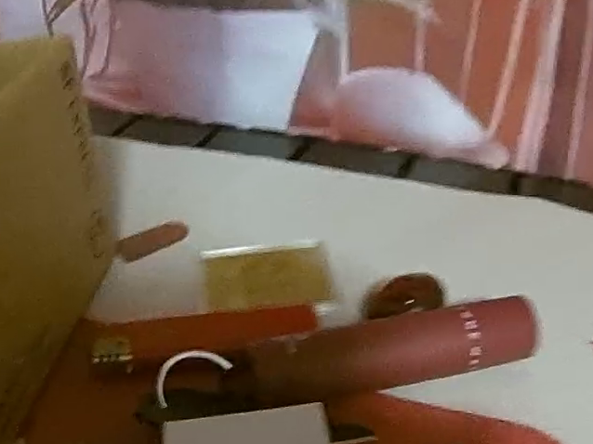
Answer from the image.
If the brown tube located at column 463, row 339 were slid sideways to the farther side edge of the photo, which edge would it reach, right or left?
left
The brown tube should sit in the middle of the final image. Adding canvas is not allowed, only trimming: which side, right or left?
left
